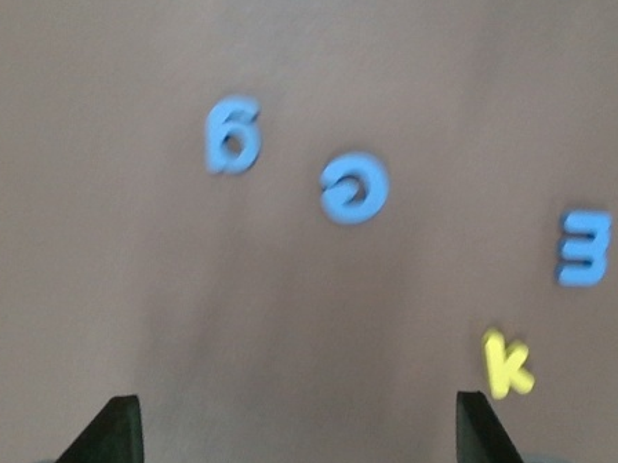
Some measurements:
**Question:** Is the spot at pixel (428, 28) less than 400 mm away from where the picture was taken? Return a boolean.
**Answer:** True

**Question:** Compute the norm of the vector from the spot at pixel (124, 90) to the spot at pixel (574, 174).
**Answer:** About 223 mm.

**Question:** So how far away from us is the spot at pixel (297, 444) in this picture?
**Answer:** About 283 mm.

**Question:** For this image, determine the depth of the spot at pixel (600, 186).
**Answer:** About 263 mm.

